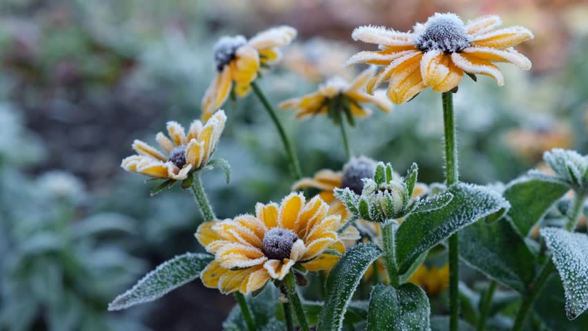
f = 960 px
the yellow flower located at [439, 53] actual length (centimeters): 7
depth reading for the yellow flower located at [439, 53] (centimeters): 36
camera range to the hairy stem located at [279, 129] (centimeters): 44
